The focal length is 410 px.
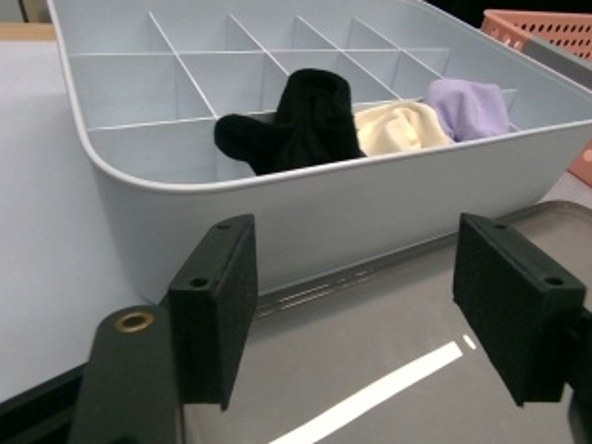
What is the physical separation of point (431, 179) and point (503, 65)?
0.190m

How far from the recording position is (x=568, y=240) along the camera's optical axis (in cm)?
26.4

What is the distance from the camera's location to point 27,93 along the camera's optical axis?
30.0cm

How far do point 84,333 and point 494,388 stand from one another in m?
0.177

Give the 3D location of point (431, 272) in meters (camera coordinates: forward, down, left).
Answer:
(0.225, 0.028, -0.075)

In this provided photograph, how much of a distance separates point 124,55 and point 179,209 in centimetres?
15.0

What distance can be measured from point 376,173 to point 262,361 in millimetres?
92

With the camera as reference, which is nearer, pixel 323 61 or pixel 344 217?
pixel 344 217

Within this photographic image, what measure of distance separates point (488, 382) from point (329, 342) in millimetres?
74

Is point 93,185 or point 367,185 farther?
point 93,185

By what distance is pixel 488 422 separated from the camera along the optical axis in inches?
6.53

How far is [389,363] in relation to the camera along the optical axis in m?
0.180

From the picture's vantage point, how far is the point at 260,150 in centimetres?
17.4

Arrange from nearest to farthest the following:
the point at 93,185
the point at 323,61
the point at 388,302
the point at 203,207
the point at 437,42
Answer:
the point at 203,207, the point at 388,302, the point at 93,185, the point at 323,61, the point at 437,42

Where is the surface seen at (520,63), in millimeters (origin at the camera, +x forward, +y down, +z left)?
(305, -121, -172)

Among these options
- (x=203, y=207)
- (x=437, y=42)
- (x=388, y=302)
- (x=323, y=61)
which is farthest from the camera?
(x=437, y=42)

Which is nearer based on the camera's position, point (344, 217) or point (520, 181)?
point (344, 217)

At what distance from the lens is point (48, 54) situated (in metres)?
0.353

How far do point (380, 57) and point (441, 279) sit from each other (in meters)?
0.196

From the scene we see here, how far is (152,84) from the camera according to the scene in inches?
10.10

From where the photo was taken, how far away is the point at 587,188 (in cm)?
32.4

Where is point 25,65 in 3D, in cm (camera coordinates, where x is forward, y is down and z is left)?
(33.2, -12.4, 21.3)

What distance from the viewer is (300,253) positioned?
18.7cm
